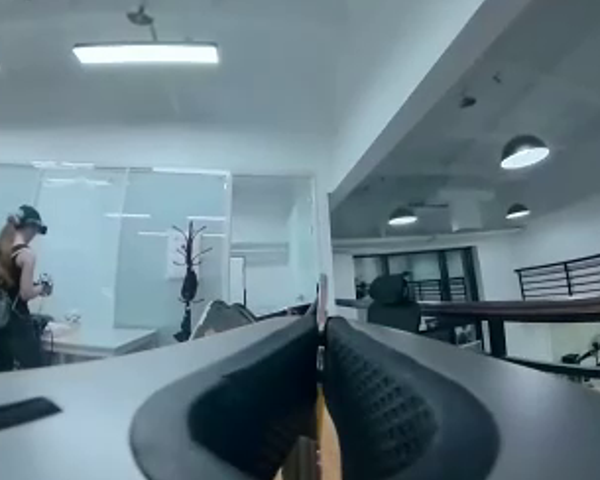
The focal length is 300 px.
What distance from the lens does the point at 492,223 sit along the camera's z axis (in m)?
6.490

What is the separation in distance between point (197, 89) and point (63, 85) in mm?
2065

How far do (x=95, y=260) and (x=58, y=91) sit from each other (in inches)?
96.87

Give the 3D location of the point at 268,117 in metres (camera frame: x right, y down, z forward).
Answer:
(-0.434, -1.594, 3.700)

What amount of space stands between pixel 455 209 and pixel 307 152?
4409 millimetres

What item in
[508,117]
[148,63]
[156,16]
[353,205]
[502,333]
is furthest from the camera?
[353,205]

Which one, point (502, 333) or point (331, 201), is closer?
point (502, 333)

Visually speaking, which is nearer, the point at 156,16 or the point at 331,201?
the point at 156,16

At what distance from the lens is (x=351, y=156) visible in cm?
289.0

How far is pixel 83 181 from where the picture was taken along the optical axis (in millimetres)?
3231

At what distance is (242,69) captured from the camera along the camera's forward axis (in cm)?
350.2

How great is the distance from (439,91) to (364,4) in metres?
1.596

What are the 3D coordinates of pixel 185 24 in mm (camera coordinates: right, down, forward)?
(-1385, -2403, 2792)

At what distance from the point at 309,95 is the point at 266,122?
78.1 centimetres

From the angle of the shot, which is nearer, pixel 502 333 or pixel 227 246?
pixel 502 333

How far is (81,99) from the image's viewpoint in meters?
3.307

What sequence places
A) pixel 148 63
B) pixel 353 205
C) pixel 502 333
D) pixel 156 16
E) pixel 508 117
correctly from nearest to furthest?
pixel 502 333 → pixel 156 16 → pixel 148 63 → pixel 508 117 → pixel 353 205

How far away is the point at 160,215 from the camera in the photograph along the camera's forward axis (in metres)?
3.326

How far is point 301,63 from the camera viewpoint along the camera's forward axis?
3434 millimetres

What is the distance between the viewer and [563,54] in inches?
94.77

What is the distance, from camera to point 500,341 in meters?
1.148

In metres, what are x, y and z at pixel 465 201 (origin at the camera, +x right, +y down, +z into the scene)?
(3.855, -0.786, 6.385)

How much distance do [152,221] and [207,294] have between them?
1032 millimetres
